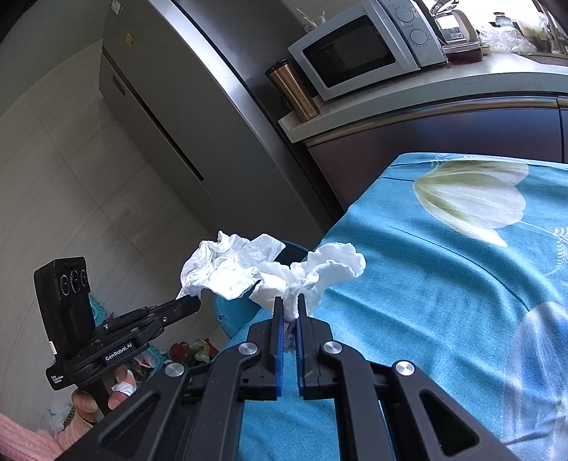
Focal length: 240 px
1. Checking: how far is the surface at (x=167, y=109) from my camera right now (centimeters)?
75.1 centimeters
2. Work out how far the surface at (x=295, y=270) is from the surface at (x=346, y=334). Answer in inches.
3.3 inches
